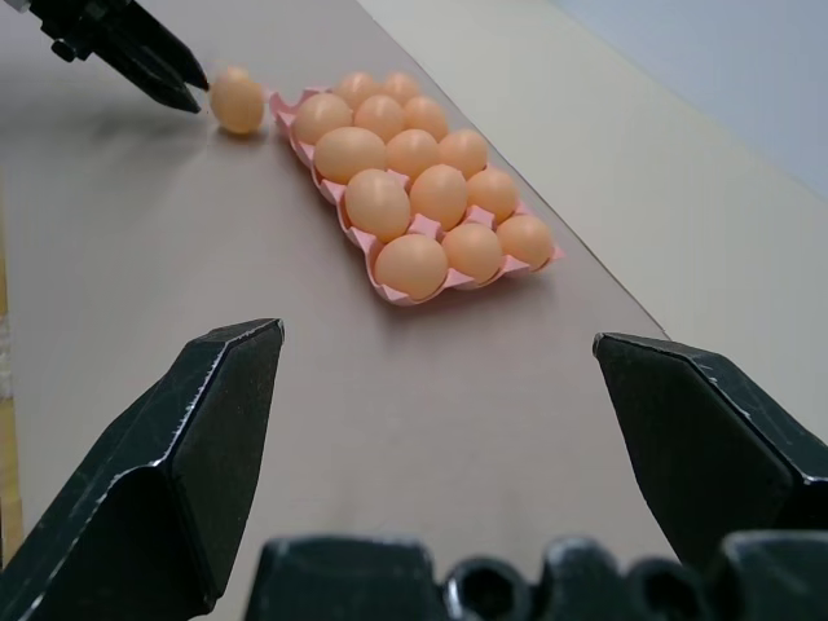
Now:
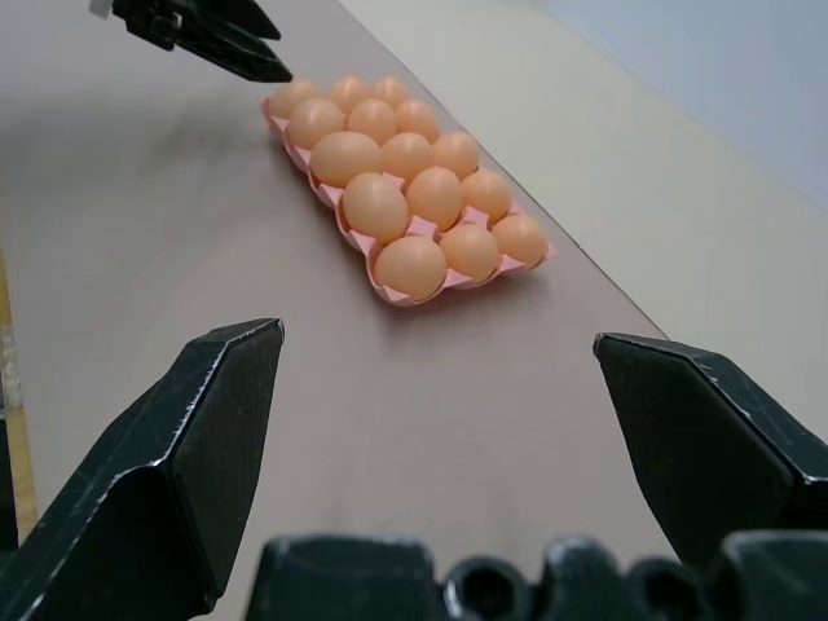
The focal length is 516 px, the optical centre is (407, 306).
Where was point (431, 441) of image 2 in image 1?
[426, 445]
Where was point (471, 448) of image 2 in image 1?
[467, 452]
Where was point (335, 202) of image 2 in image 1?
[337, 198]
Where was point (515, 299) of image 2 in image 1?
[519, 301]
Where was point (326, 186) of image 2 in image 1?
[329, 183]
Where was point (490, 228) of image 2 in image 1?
[495, 228]
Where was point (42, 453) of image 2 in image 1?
[30, 446]
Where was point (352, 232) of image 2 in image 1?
[353, 229]
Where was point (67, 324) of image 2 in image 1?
[63, 316]
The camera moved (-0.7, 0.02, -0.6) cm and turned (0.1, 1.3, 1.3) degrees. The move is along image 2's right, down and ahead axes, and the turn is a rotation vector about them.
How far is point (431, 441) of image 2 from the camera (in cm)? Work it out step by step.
In image 1: (426, 445)
Lens distortion: small
Corrected for the turn = (426, 445) rotated by (-0.1, -1.3, -1.3) degrees = (417, 446)
Disparity in x = 417 - 431 = -14 px
Pixels from centre = 417 - 407 = 10 px
Depth = (focal length × move right - pixels from centre × move ahead) / disparity = (516 × (-0.7) - 10 × (-0.6)) / (-14) = (-361.2 - (-6)) / (-14) = -355.2 / (-14) = 25.4 cm
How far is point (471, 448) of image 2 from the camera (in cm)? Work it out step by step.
In image 1: (467, 452)
Lens distortion: small
Corrected for the turn = (467, 452) rotated by (-0.1, -1.3, -1.3) degrees = (458, 451)
Disparity in x = 458 - 471 = -13 px
Pixels from centre = 458 - 407 = 51 px
Depth = (focal length × move right - pixels from centre × move ahead) / disparity = (516 × (-0.7) - 51 × (-0.6)) / (-13) = (-361.2 - (-30.6)) / (-13) = -330.6 / (-13) = 25.4 cm
